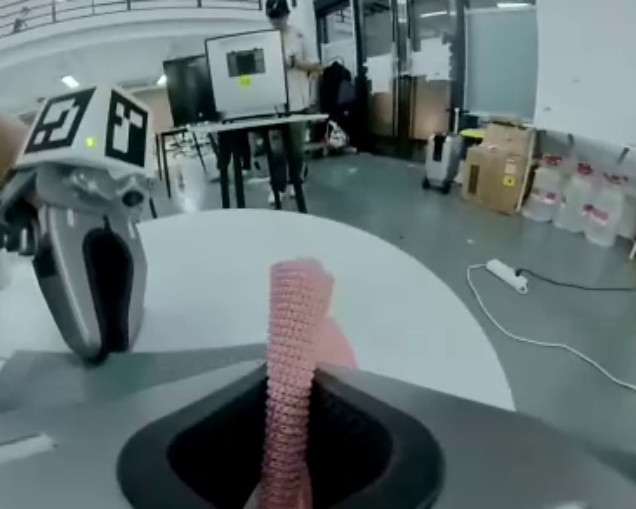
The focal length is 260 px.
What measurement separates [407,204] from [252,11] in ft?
17.024

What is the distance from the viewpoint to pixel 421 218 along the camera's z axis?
2.045 m

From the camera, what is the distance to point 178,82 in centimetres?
143.5

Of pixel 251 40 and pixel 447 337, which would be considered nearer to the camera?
pixel 447 337

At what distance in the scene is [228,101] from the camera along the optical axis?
1.296 metres

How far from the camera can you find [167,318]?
0.190 metres

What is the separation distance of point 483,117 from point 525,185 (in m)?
1.286

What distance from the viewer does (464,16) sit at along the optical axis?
225.3 centimetres

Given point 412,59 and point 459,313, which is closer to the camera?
point 459,313

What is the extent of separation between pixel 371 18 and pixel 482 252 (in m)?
3.878

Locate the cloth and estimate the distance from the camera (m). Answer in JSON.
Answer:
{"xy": [294, 386], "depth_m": 0.082}

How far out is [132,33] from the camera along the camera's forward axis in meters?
2.879

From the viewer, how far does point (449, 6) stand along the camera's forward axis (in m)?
2.297

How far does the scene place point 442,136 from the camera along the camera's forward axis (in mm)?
2264

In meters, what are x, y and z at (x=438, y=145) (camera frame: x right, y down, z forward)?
(1.192, -1.033, 2.326)

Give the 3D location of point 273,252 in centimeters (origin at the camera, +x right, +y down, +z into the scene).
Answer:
(-4.8, -0.1, 28.2)

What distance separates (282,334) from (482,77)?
149.64 inches

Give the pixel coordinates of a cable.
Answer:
[569, 285]

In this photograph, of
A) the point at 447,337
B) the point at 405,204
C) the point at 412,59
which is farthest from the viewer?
the point at 412,59
